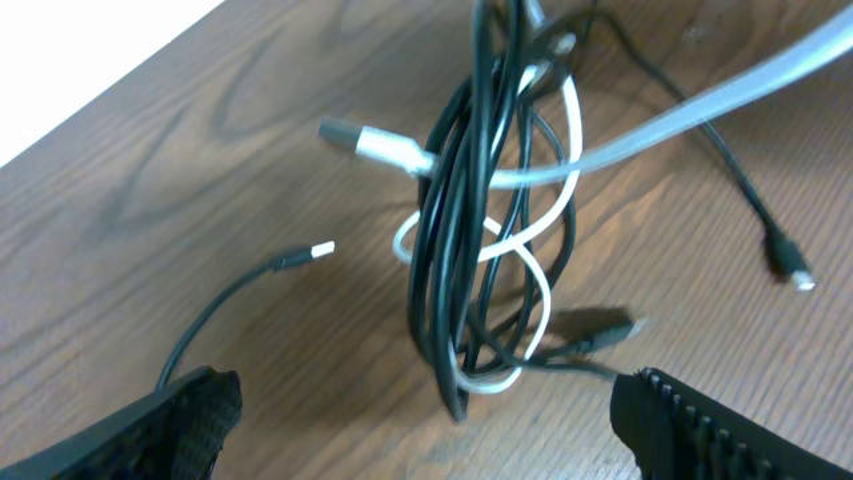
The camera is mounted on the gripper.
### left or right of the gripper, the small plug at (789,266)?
right

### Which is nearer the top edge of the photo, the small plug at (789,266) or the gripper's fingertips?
the small plug at (789,266)

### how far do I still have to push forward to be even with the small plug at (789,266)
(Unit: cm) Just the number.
12.5

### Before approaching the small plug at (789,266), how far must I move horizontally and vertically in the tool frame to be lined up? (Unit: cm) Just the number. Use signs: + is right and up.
18.9, -3.8

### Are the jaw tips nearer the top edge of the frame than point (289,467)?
yes

